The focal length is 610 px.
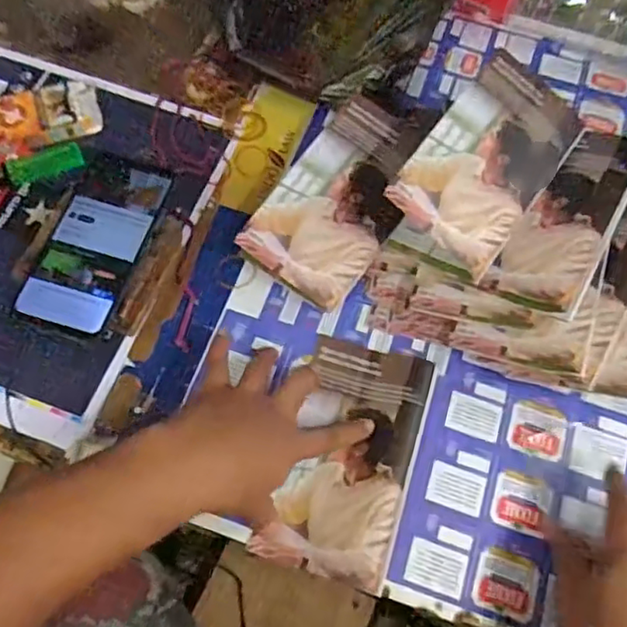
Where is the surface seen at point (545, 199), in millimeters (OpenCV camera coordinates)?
(190, -93, 502)

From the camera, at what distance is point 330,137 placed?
536 millimetres

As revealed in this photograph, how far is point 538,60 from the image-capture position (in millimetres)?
651

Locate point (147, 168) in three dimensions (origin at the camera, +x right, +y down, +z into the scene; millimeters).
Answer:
(-152, -134, 564)

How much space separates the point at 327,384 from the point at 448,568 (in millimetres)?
162

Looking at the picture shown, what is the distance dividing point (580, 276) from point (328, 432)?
221 millimetres

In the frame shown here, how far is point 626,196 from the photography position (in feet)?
1.63

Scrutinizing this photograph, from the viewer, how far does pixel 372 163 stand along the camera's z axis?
53.4 cm

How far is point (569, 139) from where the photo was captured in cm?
51.9

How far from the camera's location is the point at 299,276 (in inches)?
19.98

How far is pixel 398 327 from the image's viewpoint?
51.3cm

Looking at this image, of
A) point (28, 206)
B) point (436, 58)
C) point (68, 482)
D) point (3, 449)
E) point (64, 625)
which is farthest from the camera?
point (436, 58)

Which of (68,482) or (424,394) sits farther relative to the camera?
(424,394)

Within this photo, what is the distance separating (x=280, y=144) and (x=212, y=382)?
26.7 centimetres

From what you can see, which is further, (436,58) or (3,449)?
(436,58)

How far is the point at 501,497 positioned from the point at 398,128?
1.045 ft

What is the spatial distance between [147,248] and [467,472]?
0.30m

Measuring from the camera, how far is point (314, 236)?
517 mm

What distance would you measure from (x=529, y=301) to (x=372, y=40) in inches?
11.79

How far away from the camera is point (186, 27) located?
65.8cm

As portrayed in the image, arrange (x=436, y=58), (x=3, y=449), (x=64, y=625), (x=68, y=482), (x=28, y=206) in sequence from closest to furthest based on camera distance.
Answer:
(x=68, y=482)
(x=64, y=625)
(x=3, y=449)
(x=28, y=206)
(x=436, y=58)

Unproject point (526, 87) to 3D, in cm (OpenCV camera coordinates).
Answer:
(17.8, -18.9, 51.2)

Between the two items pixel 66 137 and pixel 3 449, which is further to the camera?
pixel 66 137
